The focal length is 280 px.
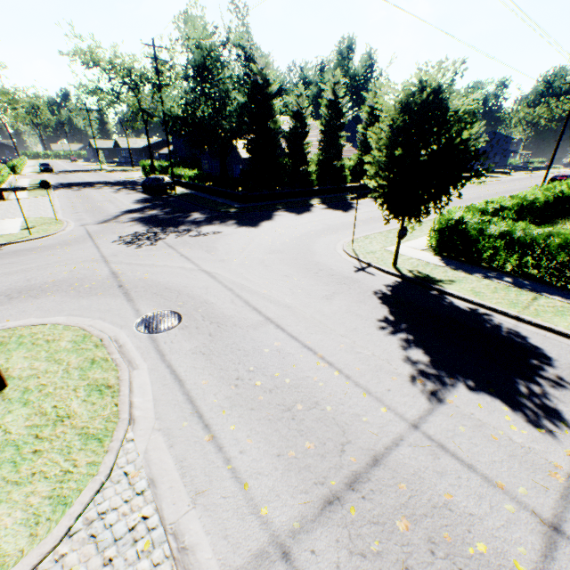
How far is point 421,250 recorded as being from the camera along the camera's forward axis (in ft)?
42.0

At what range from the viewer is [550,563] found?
3.12 metres

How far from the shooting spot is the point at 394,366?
5980 millimetres

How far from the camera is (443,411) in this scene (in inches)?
195

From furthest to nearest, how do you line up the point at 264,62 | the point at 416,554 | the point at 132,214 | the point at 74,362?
the point at 264,62, the point at 132,214, the point at 74,362, the point at 416,554

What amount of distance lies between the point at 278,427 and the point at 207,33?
89.0ft

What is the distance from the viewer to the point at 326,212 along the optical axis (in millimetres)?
21141

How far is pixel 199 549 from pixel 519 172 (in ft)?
302

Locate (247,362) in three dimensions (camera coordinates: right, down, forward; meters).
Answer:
(-0.80, 1.65, 6.02)

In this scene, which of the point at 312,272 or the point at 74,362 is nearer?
the point at 74,362

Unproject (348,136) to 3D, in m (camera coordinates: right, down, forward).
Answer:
(13.74, -32.00, 61.50)

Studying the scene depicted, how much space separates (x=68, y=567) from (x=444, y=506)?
4.37 m

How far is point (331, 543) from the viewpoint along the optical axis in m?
3.25

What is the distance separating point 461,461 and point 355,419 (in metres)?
1.56

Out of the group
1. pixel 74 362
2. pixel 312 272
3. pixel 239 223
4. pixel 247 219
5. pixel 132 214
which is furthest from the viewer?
pixel 132 214

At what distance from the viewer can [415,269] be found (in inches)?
422

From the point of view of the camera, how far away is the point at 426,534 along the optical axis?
334 cm

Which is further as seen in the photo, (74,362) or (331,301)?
(331,301)

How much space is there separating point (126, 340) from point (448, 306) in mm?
8731

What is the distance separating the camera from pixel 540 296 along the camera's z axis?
8.82m

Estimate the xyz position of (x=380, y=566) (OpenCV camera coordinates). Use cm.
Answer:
(103, 304, 307)

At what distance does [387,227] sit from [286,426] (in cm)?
1509

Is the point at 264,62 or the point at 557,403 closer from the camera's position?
the point at 557,403
